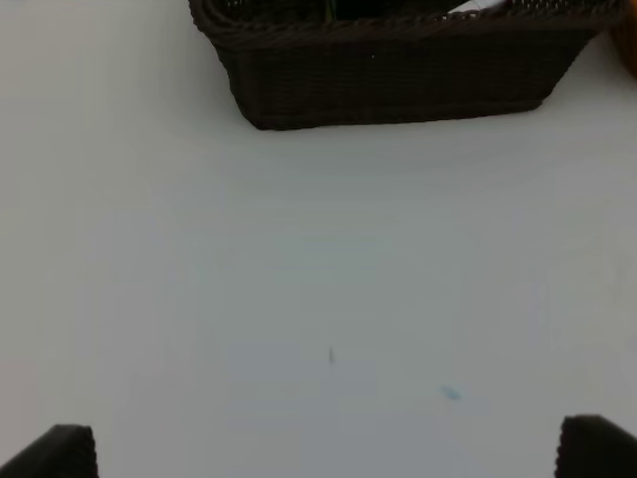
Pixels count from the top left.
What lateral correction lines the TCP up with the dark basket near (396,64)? Looks like 58 millimetres right.
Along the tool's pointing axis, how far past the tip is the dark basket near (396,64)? 397 millimetres more.
